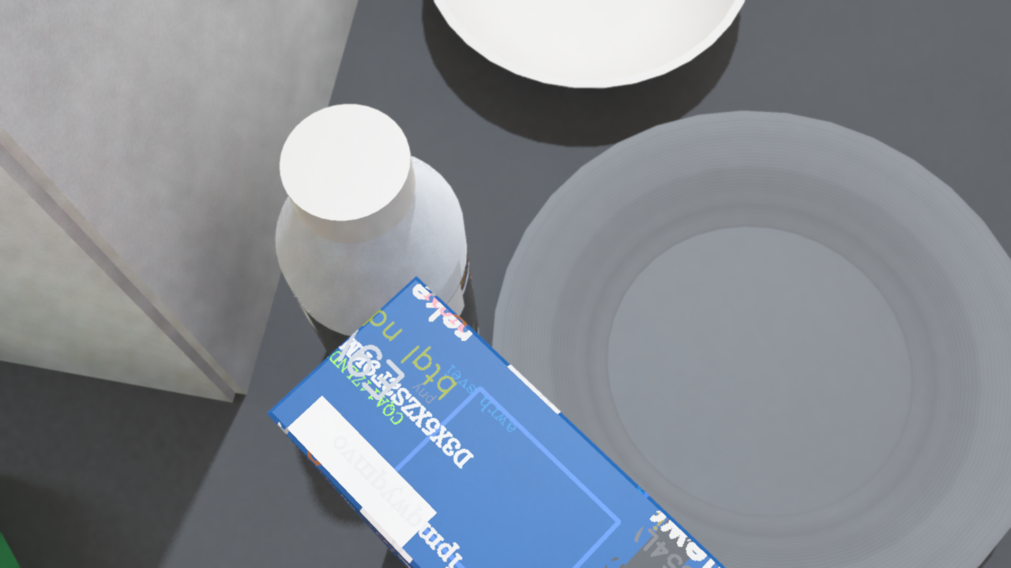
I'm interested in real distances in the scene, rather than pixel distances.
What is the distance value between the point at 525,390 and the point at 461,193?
21.2 centimetres

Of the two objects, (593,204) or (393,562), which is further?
(593,204)

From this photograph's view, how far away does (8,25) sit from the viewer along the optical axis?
0.196 metres

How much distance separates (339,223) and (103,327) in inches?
3.96

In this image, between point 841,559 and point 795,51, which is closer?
point 841,559

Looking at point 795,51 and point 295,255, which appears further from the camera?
point 795,51

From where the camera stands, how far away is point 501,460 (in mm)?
186

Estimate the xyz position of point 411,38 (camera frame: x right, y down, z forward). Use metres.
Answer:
(-0.036, -0.094, 0.420)

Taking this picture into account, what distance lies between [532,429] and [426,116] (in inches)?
9.40

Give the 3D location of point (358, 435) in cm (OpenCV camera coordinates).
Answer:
(-2.5, 2.6, 18.8)

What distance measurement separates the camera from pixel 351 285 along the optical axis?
27.1cm

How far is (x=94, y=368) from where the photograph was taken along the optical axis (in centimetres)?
36.0

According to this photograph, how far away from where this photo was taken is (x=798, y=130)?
15.06 inches

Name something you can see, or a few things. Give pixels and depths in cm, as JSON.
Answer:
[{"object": "plate", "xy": [777, 341], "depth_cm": 36.8}]

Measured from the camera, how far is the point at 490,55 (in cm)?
38.3

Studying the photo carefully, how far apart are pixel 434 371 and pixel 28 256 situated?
123mm

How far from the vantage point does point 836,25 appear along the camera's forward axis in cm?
41.8

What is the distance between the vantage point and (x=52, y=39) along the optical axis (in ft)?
0.695
